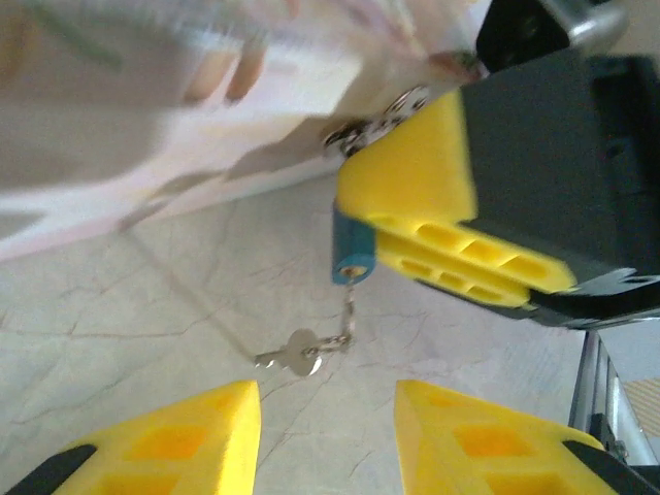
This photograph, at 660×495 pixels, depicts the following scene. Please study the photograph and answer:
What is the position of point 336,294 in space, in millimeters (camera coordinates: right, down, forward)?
(6, 21, 184)

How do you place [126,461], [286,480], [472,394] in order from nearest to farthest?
[126,461], [286,480], [472,394]

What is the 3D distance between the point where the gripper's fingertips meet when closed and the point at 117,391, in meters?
0.056

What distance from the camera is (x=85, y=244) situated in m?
0.111

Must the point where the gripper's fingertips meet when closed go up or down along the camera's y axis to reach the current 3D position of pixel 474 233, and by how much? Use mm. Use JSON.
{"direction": "up", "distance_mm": 39}

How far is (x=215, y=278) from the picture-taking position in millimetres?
139

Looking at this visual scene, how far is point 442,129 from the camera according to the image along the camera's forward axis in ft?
0.318

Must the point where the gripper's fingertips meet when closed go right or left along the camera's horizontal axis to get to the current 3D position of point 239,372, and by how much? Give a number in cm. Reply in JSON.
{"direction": "left", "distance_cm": 2.9}

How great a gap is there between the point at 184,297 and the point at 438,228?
0.080 meters

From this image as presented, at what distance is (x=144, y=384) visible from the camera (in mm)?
110

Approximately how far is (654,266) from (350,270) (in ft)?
0.231

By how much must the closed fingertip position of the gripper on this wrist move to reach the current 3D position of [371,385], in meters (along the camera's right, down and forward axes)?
(0.020, 0.025, 0.087)

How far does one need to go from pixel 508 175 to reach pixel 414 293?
0.497 feet

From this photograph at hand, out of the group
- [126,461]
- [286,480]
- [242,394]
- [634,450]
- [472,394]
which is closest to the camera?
[126,461]

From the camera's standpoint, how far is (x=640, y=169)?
3.75 inches

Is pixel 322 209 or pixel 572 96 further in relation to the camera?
pixel 322 209

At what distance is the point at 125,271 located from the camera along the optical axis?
0.384 feet

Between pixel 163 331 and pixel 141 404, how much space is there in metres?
0.021

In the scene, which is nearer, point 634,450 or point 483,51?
point 483,51

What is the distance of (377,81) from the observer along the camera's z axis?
0.292ft

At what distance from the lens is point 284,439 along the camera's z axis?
136mm

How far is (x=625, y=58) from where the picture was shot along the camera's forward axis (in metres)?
0.104

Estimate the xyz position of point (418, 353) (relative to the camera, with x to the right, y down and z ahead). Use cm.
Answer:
(5.0, 5.6, 21.7)

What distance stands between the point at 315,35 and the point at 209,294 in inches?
3.70

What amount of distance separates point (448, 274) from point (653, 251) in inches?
2.12

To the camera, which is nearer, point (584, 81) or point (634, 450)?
point (584, 81)

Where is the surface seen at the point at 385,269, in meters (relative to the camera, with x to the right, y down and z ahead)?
(0.033, 0.011, 0.221)
